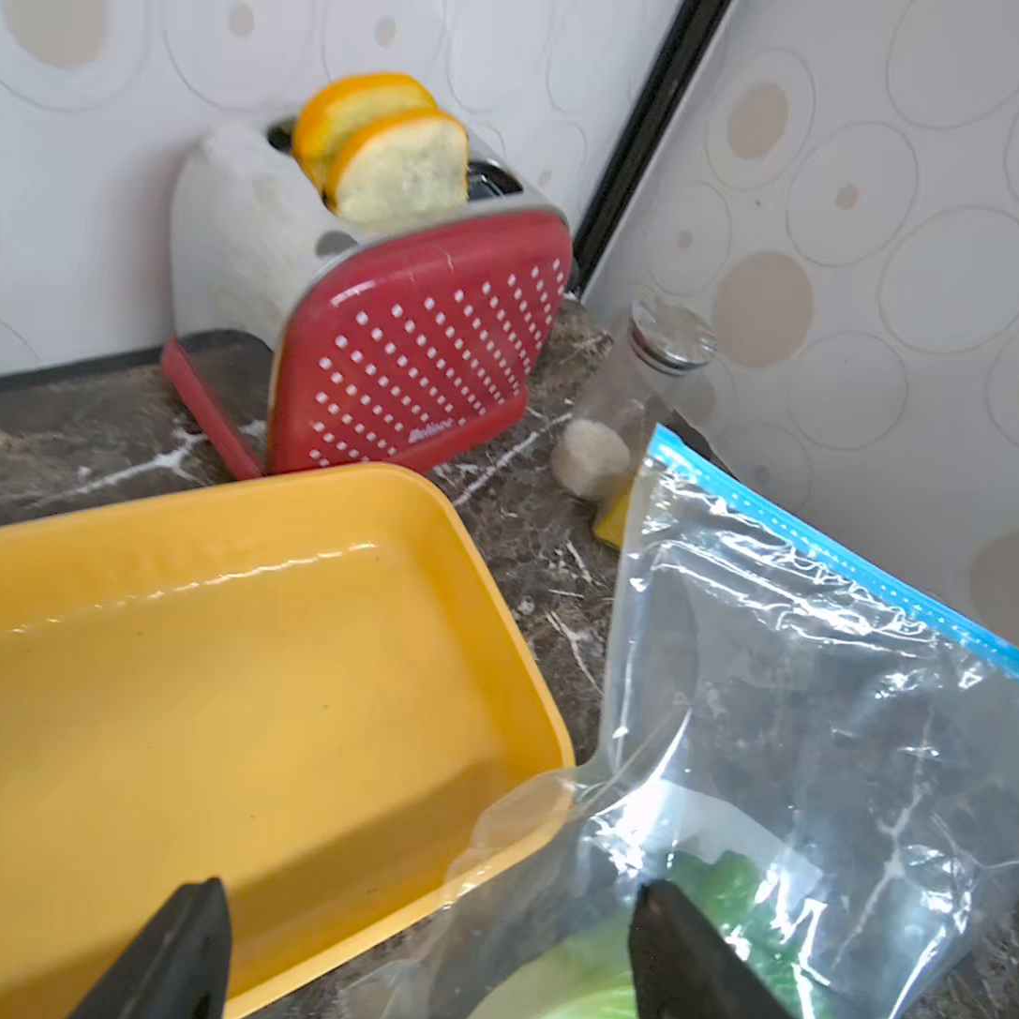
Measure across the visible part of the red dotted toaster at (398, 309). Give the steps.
Actual size ~ 27.6 cm
Edges: (174, 295), (553, 319)
Size in pixels = sqrt((553 - 174)**2 + (319 - 295)**2) = 380 px
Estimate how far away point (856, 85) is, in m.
0.52
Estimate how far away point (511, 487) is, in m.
0.55
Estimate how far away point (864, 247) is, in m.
0.55
